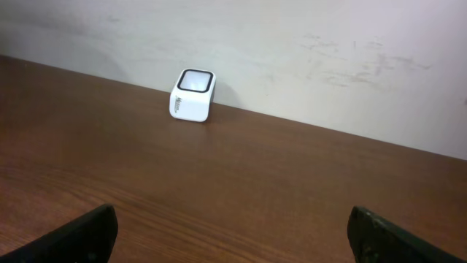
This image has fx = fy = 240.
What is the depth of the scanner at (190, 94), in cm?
53.9
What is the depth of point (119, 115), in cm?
53.6
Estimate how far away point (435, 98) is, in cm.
51.4
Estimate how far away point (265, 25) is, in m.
0.547
